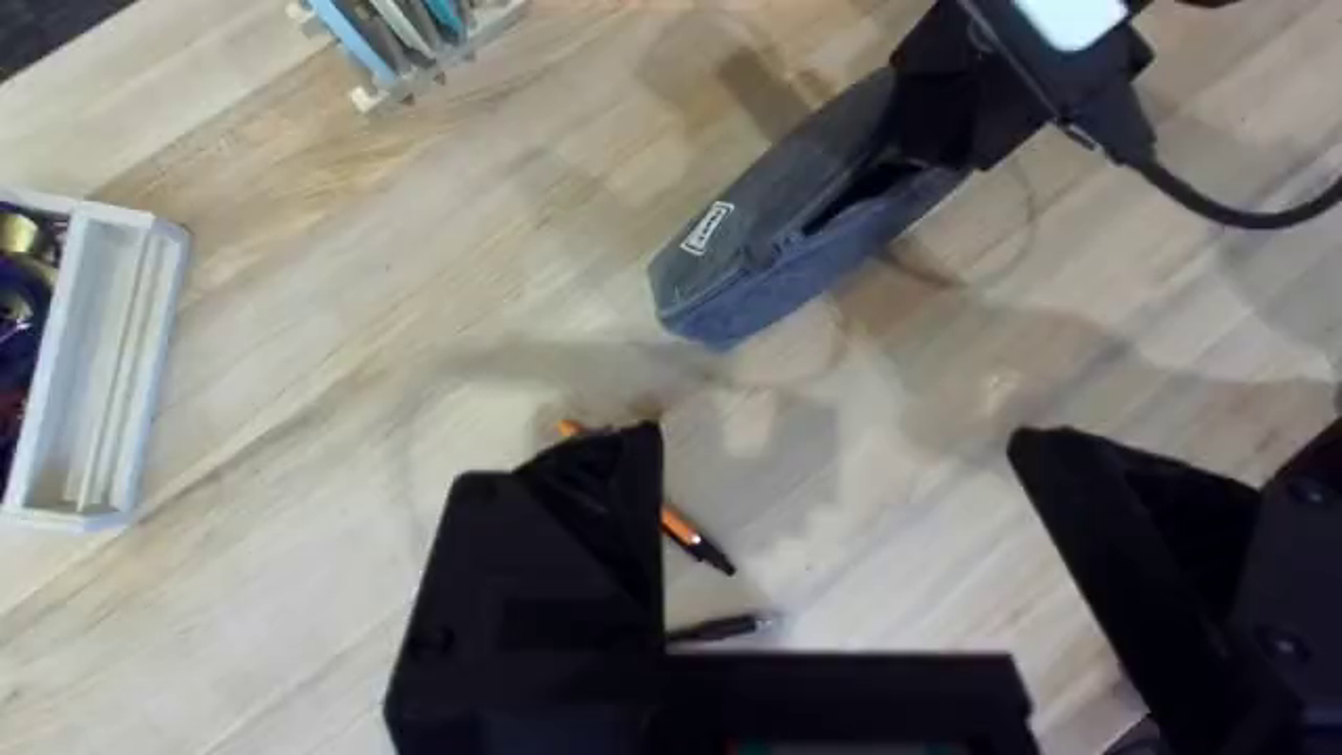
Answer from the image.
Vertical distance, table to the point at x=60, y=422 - 3 centimeters
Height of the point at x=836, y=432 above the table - 0 centimeters
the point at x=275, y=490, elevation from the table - 0 centimeters
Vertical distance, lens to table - 50 centimeters
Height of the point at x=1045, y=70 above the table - 24 centimeters
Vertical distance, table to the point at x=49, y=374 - 4 centimeters
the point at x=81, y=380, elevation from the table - 2 centimeters
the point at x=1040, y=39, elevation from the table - 24 centimeters
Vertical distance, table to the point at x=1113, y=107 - 23 centimeters
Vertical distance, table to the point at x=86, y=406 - 2 centimeters
